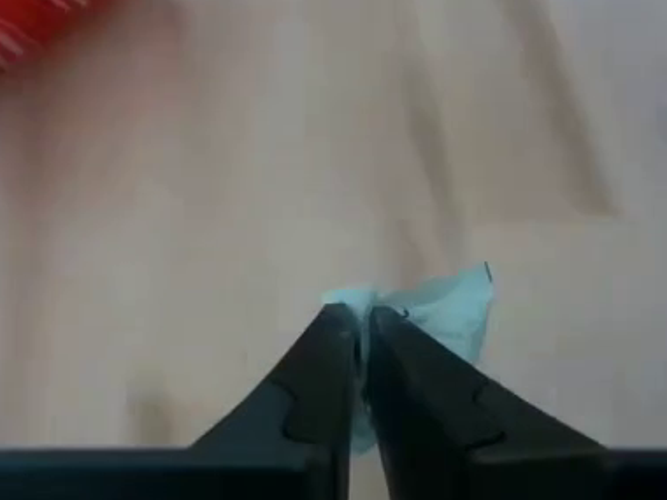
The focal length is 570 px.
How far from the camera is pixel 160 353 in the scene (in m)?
0.147

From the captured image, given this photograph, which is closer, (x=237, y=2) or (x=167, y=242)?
(x=167, y=242)

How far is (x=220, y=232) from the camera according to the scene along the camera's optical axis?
0.160 metres

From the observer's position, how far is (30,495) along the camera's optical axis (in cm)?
3.5

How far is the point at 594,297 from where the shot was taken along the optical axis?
0.146 metres

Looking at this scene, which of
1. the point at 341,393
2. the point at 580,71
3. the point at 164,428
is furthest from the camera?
the point at 580,71

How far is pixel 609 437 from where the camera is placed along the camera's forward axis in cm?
13.3

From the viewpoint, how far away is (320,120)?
0.174 meters

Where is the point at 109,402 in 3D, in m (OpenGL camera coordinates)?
(-0.057, -0.039, -0.142)

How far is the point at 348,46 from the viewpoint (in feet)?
0.609

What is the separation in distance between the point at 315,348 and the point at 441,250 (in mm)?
77

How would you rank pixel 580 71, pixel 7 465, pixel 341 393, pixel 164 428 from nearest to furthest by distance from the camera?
1. pixel 7 465
2. pixel 341 393
3. pixel 164 428
4. pixel 580 71

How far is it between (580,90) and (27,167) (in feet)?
0.566

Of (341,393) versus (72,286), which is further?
(72,286)

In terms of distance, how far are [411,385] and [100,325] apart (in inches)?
4.15

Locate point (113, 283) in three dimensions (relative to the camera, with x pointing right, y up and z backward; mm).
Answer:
(-61, -9, -156)

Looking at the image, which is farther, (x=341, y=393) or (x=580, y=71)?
(x=580, y=71)

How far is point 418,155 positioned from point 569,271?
52 mm

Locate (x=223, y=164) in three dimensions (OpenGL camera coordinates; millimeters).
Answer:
(-33, 26, -170)

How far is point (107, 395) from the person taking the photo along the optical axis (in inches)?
5.63

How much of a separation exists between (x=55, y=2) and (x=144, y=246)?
0.098 meters

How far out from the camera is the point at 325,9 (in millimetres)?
194

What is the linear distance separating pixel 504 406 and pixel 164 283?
109 millimetres
